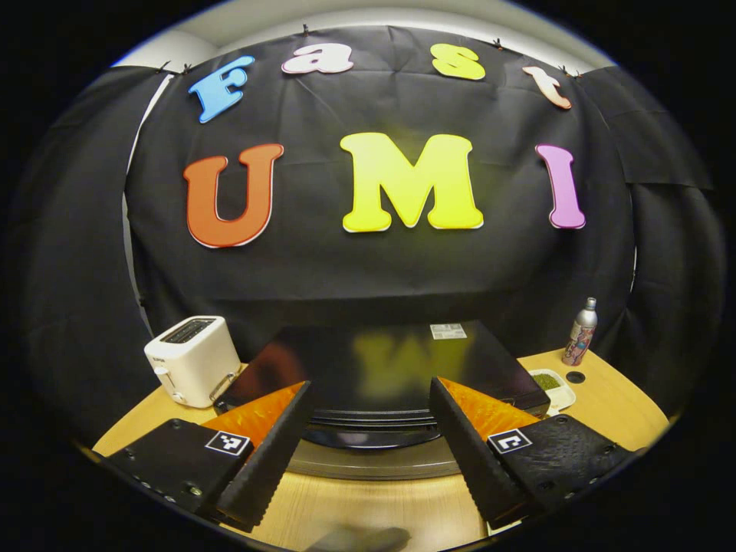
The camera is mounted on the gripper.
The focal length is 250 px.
Question: Say whether the white toaster at x=191, y=359 is located less than 20 in from the camera that shot this. Write 1 for yes and 0 for no.
Answer: 1

Question: So how far away from us is the black electric oven at x=384, y=363 in this picture? No need to be exact. Reply in plain English.
Answer: The camera is 9 in from the black electric oven at x=384, y=363.

Question: If I'm looking through this camera, how far away is pixel x=507, y=191? No need to be exact. Reply in plain English.
Answer: Somewhere near 20 in.

Question: How far back from the lens is pixel x=524, y=303? No need to be exact. Reply in plain English.
Answer: Roughly 21 in.

Question: Estimate depth: pixel x=314, y=286. No need to be exact. Reply in plain English.
Answer: Close to 21 in.

Question: I'd like the distance from the camera to pixel x=340, y=365. No need to be exact. Reply in plain English.
Answer: Roughly 10 in.

Question: How far away does pixel x=402, y=268 sit from the point where this was shot? No need to be exact. Reply in plain English.
Answer: Its depth is about 21 in.

